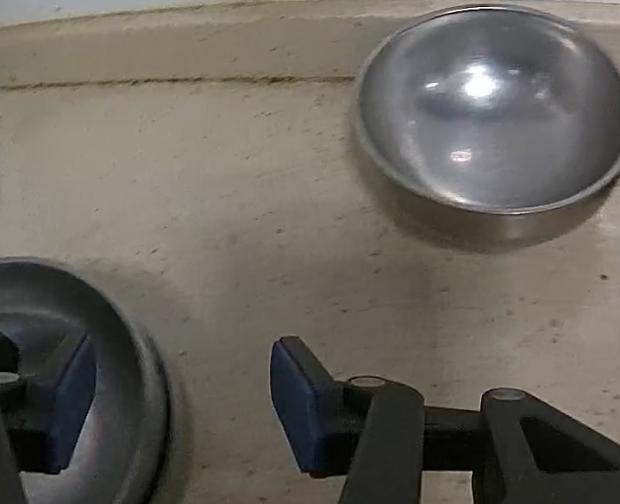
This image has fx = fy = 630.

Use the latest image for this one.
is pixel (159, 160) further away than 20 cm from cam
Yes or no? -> yes
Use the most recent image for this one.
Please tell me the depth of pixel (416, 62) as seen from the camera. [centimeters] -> 27.2 cm
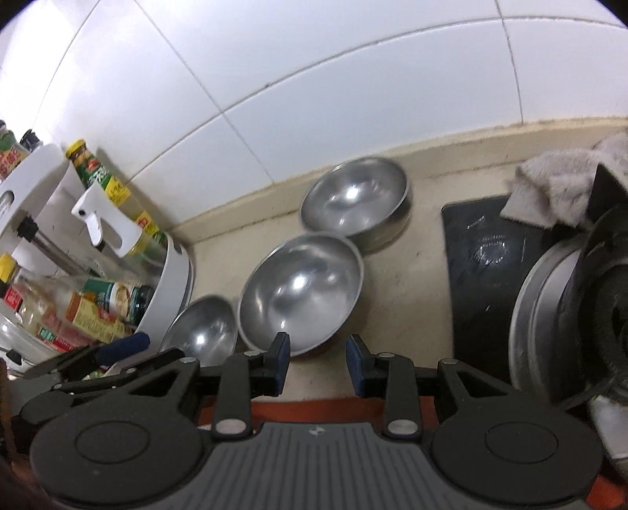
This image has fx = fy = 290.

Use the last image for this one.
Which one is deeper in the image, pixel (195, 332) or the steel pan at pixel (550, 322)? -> pixel (195, 332)
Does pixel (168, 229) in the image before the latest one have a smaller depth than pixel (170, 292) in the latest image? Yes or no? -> yes
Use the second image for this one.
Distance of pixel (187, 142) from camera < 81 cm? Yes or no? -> yes
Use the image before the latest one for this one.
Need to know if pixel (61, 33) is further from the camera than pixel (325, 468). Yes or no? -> yes
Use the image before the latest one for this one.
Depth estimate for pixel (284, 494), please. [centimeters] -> 22.2 cm
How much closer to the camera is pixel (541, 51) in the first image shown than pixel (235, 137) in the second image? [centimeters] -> 7.3 cm
